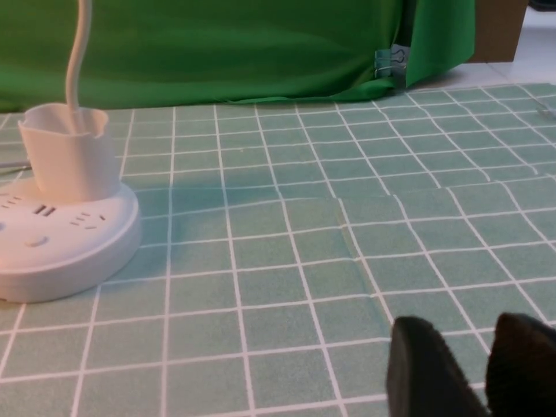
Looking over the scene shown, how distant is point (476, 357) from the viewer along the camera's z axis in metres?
0.317

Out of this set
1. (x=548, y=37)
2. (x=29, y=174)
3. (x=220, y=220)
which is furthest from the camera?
(x=548, y=37)

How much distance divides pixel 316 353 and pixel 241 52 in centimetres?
40.9

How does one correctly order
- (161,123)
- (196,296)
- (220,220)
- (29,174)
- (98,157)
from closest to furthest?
(196,296), (98,157), (220,220), (29,174), (161,123)

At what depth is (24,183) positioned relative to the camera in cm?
42.1

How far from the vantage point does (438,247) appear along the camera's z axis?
15.96 inches

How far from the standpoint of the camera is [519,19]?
749 mm

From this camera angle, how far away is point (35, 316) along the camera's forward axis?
340 millimetres

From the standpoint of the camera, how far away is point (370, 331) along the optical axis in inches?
13.08

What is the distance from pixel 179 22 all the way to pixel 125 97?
10.9 centimetres

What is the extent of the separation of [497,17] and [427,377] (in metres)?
0.765

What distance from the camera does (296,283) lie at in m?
0.369

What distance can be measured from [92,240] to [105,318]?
0.057 metres

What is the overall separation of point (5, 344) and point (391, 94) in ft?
1.695

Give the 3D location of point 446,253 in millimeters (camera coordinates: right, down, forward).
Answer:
(126, 34, 399)

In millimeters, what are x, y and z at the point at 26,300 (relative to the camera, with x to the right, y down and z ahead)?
(-169, 62, 348)

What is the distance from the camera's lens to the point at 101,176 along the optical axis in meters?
0.393

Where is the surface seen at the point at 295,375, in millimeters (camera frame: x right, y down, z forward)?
(10, 97, 303)

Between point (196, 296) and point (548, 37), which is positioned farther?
point (548, 37)

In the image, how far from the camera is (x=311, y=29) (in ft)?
2.028

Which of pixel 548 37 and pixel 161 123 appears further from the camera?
pixel 548 37

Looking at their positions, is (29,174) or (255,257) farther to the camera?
(29,174)

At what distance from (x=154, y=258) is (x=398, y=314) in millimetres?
180
